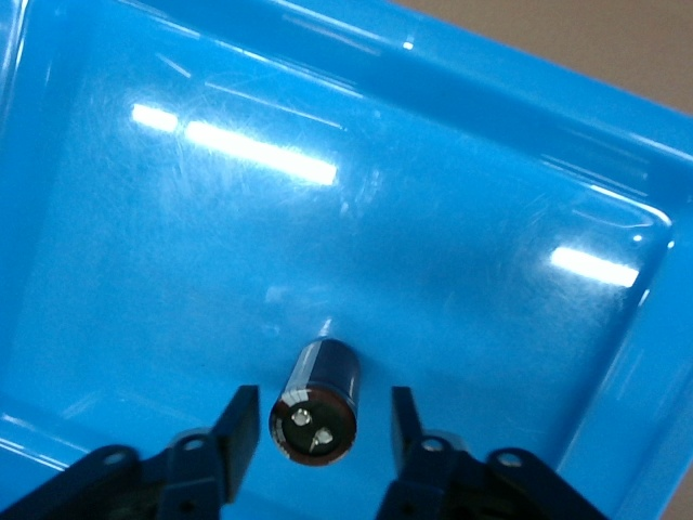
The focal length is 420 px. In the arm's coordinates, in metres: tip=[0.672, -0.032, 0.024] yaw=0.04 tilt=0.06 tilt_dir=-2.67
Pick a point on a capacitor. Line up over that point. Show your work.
Capacitor: pixel (315, 402)
Going straight down, the gripper lands at: (323, 423)
Gap right in the picture ~ 0.001 m
Gap up in the picture ~ 0.020 m
Picture right, in the arm's axes = (cos(yaw), sin(yaw)) = (cos(0.04), sin(0.04)) = (0.999, 0.040)
Picture up, in the arm's axes = (-sin(yaw), cos(yaw)) = (-0.040, 0.999)
Move = gap right * picture right + gap up * picture up = 0.001 * (0.999, 0.040) + 0.020 * (-0.040, 0.999) = (0.000, 0.020) m
Goal = tip + move = (0.672, -0.032) + (0.000, 0.020) = (0.672, -0.012) m
Distance to move = sqrt(0.000**2 + 0.020**2) = 0.02000 m
Lined up before moving (within 0.02 m)? 0.02000 >= 0.02, so no
